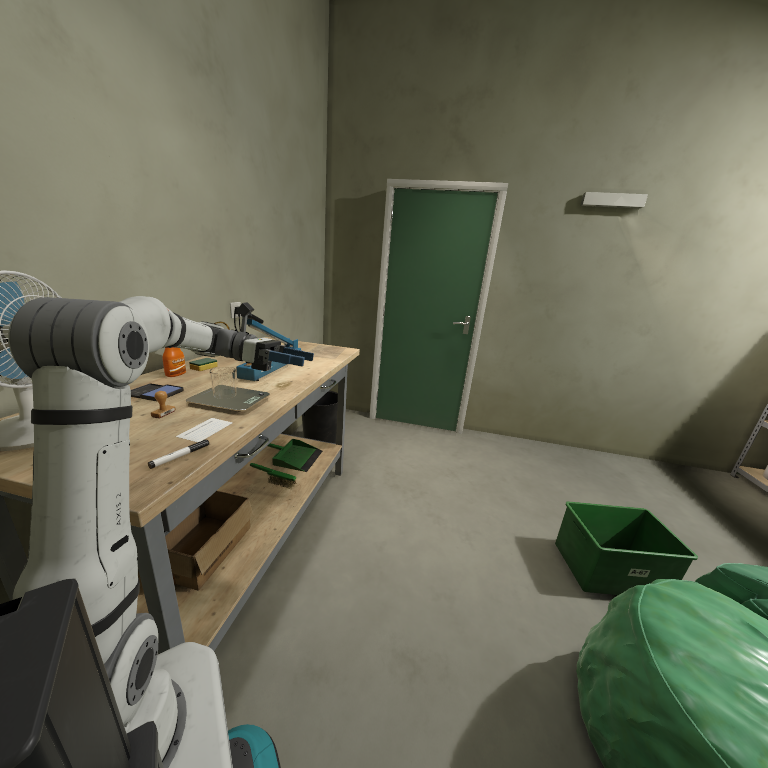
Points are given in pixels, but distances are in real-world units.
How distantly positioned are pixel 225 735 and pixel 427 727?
0.89m

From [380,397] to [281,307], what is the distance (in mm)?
1254

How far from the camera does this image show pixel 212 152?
4.762 ft

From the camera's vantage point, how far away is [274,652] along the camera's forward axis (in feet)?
3.86

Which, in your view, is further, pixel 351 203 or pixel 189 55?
pixel 351 203

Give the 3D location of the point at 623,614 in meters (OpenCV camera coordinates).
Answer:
(0.730, 0.703, 0.962)

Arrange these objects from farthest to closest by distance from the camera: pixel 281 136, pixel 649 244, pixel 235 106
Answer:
pixel 649 244, pixel 281 136, pixel 235 106

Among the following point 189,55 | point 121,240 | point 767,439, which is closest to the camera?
point 121,240

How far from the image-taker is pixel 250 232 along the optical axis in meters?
1.79

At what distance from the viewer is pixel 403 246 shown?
2579 mm

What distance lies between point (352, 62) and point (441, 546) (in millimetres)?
3388

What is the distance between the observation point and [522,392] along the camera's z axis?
112.20 inches

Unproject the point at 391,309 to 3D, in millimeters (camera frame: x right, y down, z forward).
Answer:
(66, -651, 2758)

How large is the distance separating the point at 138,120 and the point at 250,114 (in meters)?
0.75

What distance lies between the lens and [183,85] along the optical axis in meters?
1.26

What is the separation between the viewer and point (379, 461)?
2.42 m

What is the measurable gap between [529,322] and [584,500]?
1416 mm

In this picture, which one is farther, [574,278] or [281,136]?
[574,278]

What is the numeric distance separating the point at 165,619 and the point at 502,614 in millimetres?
1291

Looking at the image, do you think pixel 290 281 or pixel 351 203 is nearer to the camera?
pixel 290 281

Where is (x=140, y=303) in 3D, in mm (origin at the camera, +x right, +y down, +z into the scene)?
(-342, -113, 443)

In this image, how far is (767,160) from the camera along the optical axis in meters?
2.06

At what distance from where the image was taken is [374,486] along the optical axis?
2.13m
